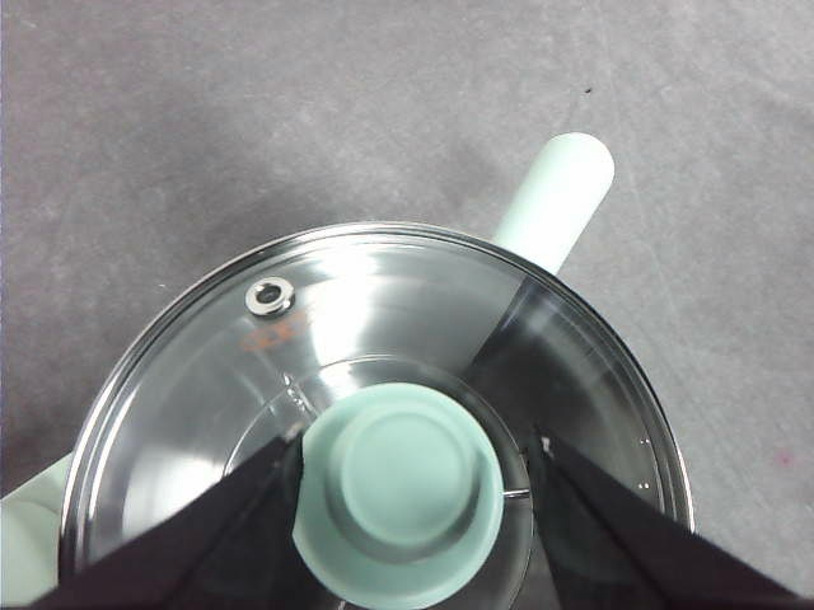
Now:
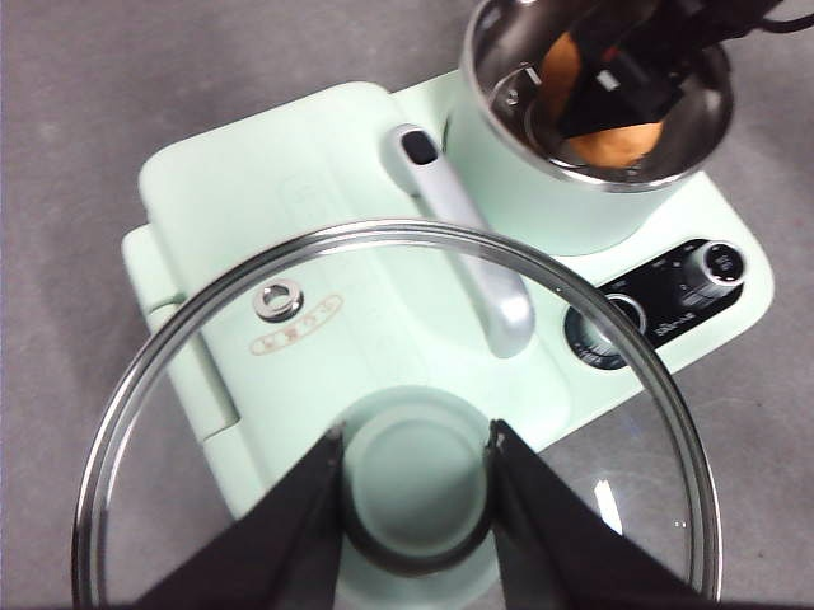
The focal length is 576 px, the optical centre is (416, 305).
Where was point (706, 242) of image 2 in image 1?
out of view
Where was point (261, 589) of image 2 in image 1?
on the gripper
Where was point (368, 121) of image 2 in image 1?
out of view
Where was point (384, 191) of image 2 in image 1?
out of view
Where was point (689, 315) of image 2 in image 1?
out of view
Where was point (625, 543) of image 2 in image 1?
on the gripper
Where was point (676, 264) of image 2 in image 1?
out of view
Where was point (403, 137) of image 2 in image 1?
out of view
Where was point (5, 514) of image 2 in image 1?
out of view
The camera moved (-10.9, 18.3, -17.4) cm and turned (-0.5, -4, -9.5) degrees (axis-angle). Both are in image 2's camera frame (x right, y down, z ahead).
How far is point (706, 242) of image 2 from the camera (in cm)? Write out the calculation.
In image 1: out of view, so can't triangulate
Estimated depth ≈ 38.9 cm
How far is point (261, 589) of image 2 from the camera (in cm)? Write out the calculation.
In image 1: it moves with the camera, so can't triangulate
Estimated depth ≈ 7.2 cm
